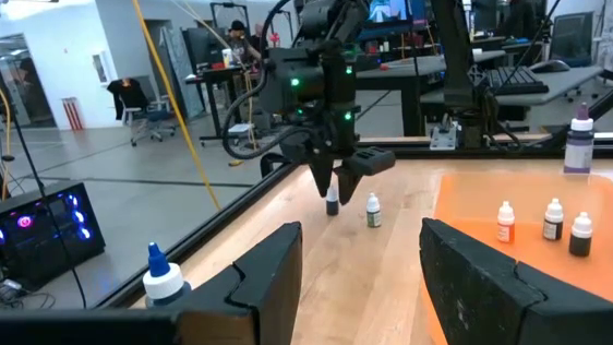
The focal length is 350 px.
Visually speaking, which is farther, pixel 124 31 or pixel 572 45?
pixel 124 31

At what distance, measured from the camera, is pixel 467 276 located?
0.074 m

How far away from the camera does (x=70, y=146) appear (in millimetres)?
4975

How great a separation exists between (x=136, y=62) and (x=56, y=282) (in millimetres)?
4263

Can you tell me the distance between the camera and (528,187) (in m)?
0.431

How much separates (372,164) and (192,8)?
5129 millimetres

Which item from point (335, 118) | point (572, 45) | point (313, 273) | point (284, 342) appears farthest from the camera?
point (572, 45)

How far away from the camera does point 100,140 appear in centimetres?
511.3

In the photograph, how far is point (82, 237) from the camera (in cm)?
219.7

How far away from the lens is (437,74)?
1.091 meters

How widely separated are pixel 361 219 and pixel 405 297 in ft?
0.577

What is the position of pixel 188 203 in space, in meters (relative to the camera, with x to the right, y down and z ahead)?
(-0.899, 0.237, 2.746)

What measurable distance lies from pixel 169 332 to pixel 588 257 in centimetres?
46.0

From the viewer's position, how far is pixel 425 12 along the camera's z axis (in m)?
1.539

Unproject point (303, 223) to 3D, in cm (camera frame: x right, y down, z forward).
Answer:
(-0.3, 7.6, 53.1)

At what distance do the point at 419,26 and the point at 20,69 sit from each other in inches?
234.24

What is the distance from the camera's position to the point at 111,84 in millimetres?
4824

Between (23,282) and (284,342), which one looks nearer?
(284,342)

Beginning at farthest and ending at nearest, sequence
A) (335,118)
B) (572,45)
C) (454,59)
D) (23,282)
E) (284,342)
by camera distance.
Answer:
(572,45) → (23,282) → (454,59) → (335,118) → (284,342)

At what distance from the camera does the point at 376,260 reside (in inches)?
16.43

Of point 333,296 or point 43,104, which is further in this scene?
point 43,104

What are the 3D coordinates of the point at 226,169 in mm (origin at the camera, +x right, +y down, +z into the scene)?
(-756, -26, 3400)

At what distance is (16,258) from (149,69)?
4317 millimetres
